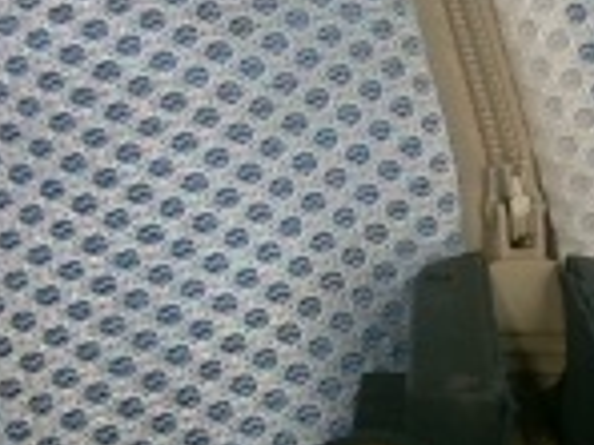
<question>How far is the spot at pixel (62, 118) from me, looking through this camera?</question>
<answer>Roughly 9.8 cm from the viewpoint.</answer>
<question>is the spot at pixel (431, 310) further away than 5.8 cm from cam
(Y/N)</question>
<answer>Y</answer>
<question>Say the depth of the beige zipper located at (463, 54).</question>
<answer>Roughly 9.4 cm from the viewpoint.</answer>
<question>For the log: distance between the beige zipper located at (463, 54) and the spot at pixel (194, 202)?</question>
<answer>The distance is about 3.3 cm.</answer>
